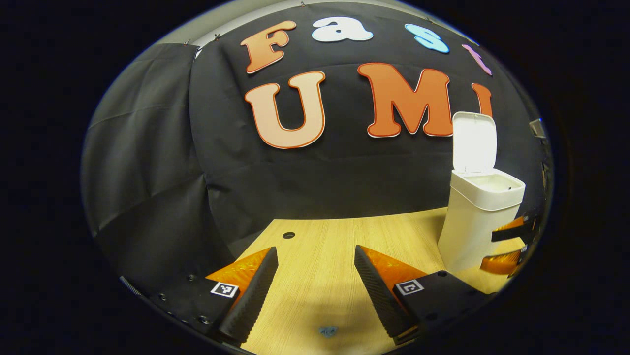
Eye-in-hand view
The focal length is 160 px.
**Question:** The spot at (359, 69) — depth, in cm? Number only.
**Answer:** 44.0

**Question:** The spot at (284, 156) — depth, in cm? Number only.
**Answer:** 66.9

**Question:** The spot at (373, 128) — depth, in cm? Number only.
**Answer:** 52.5

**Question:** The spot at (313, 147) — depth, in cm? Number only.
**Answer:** 62.5

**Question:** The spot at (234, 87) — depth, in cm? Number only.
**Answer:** 65.1

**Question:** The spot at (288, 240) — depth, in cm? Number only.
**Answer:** 60.0

